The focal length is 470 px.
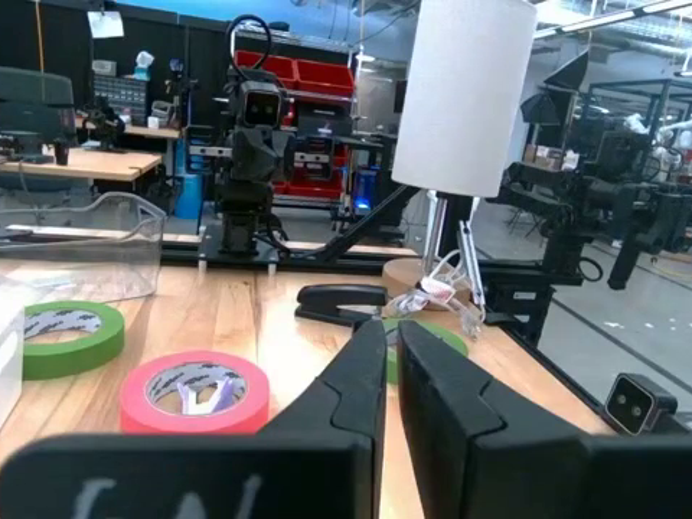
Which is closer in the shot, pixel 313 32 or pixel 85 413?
pixel 85 413

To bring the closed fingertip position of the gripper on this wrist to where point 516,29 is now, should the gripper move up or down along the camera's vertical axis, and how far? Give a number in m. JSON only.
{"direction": "up", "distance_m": 0.302}

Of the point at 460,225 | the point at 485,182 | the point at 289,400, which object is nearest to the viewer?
the point at 289,400

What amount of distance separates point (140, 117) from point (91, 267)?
4510 mm

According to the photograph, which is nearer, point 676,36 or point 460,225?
point 460,225

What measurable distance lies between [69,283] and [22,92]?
3.27 metres

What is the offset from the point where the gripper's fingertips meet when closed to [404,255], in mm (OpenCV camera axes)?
(99, -27, 768)

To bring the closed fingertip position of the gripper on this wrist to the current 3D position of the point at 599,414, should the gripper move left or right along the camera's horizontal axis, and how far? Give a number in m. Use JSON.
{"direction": "right", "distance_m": 0.240}

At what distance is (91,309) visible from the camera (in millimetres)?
503

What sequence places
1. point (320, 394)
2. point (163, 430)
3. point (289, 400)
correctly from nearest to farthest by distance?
point (320, 394), point (163, 430), point (289, 400)

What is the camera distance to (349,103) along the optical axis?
4640 mm

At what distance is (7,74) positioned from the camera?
3076mm

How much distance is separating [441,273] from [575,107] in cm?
540.6

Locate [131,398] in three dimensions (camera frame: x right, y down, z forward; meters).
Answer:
(-0.166, 0.108, 0.361)

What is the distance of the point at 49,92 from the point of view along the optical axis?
3174 mm

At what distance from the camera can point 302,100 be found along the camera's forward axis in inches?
179.51

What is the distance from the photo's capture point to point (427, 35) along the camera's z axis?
59.8cm

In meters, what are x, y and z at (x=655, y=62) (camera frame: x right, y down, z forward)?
(3.397, -2.161, 5.048)

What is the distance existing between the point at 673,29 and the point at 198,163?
6.12 m

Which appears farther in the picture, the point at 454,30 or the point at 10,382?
the point at 454,30

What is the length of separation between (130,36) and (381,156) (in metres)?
2.73

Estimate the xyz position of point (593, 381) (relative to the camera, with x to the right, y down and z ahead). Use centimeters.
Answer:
(127.1, 62.6, 236.2)

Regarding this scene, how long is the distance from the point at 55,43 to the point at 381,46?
3.15m

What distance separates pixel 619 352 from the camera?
2.73 meters

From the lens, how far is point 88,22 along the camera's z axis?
4416mm

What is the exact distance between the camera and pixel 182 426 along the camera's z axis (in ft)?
1.11

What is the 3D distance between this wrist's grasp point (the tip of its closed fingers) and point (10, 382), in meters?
0.37
